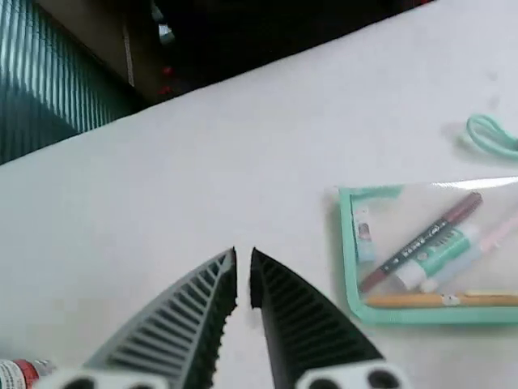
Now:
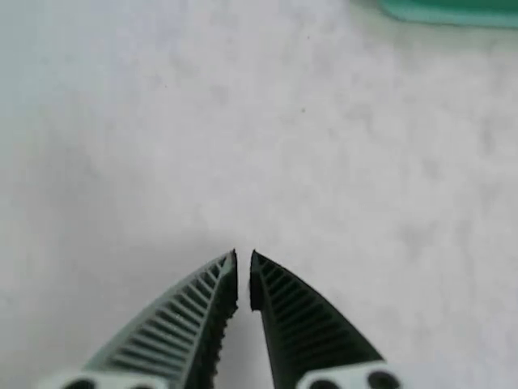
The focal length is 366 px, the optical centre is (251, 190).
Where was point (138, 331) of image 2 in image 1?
on the gripper
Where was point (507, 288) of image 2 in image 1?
out of view
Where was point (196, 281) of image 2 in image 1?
on the gripper
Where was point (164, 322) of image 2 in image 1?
on the gripper
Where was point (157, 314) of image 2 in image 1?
on the gripper
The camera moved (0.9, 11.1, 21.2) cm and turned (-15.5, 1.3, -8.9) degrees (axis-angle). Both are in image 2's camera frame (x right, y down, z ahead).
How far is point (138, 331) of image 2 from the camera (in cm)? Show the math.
In image 1: it moves with the camera, so can't triangulate
Depth ≈ 9.6 cm
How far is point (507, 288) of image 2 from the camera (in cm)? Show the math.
In image 1: out of view, so can't triangulate
Depth ≈ 12.3 cm
